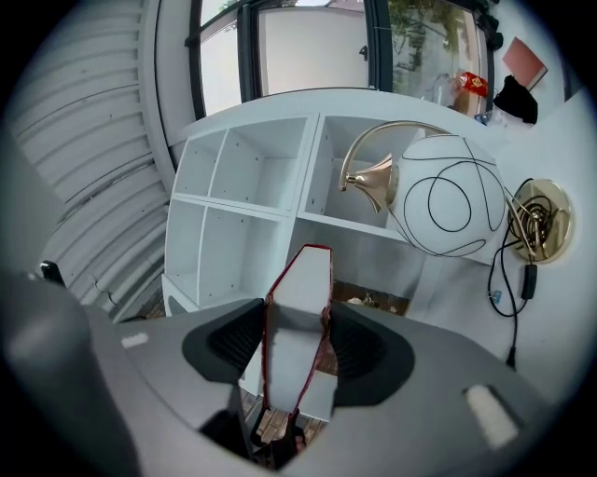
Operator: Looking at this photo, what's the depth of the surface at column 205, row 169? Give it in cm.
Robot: 63.5
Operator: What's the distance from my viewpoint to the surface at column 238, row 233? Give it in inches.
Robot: 23.4
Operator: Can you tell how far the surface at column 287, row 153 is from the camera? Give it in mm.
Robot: 548
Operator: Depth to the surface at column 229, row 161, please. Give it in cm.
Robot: 45.1
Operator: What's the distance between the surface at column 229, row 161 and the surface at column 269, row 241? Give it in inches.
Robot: 14.3
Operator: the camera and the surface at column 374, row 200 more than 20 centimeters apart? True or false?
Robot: False
